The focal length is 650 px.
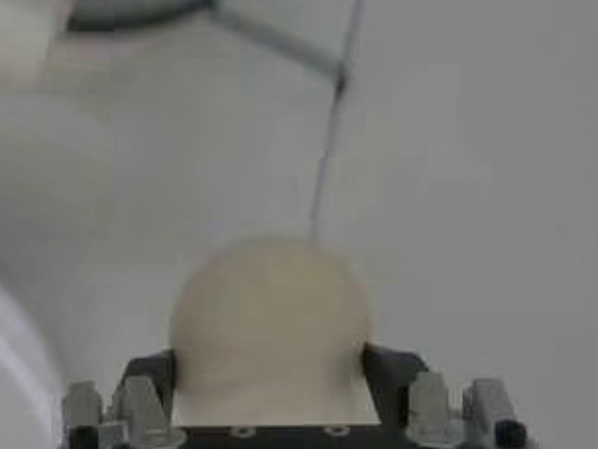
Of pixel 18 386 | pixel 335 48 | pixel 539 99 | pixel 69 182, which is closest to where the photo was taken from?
pixel 18 386

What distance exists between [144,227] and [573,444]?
59.5 cm

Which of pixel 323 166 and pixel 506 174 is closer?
pixel 323 166

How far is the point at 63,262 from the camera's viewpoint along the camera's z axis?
47.1 centimetres

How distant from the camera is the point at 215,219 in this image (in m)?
0.548

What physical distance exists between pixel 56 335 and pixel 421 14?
493 millimetres

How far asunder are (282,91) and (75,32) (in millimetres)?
294

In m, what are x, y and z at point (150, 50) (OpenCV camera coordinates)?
(-0.122, -0.142, 0.521)

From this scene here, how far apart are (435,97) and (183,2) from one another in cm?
41.2

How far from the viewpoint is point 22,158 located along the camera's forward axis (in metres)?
0.457

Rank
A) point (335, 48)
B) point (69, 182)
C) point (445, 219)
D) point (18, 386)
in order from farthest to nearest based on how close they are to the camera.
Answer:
1. point (445, 219)
2. point (335, 48)
3. point (69, 182)
4. point (18, 386)

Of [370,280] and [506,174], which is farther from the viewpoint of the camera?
[506,174]

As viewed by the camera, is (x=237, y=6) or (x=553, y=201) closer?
(x=237, y=6)

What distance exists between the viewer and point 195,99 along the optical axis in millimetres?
543

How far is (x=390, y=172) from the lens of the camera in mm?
660

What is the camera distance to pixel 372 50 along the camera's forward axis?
655 mm

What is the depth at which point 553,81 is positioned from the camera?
32.41 inches

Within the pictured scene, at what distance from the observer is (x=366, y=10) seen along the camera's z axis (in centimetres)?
65.5

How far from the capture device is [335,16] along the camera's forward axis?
2.088 ft

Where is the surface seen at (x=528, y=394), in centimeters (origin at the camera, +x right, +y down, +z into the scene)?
(25.8, 19.3, 76.0)

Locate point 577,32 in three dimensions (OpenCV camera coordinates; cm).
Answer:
(35.5, -24.7, 85.8)

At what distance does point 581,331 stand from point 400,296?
301 mm

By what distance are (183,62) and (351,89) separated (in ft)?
0.582
